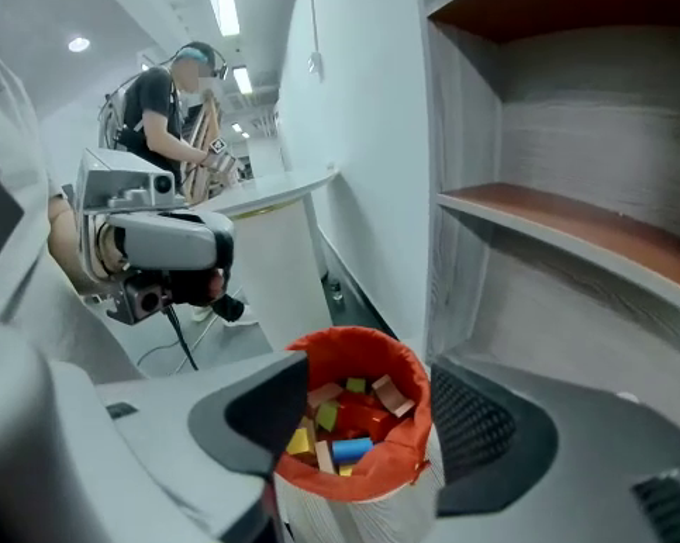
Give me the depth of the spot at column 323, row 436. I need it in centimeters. About 26 cm from the camera.
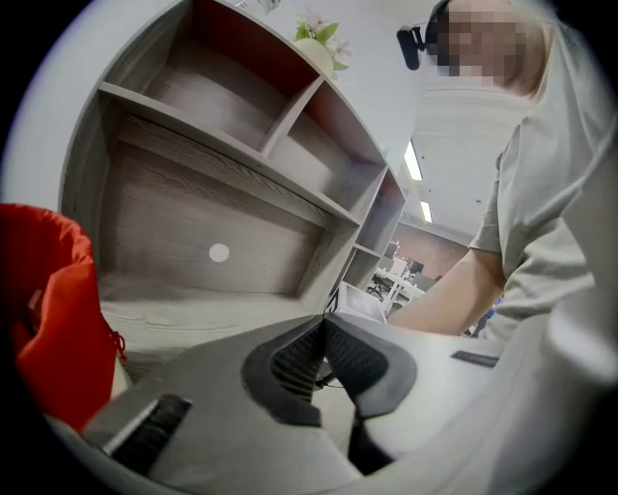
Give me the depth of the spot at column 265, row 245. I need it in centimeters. About 41 cm from the camera.
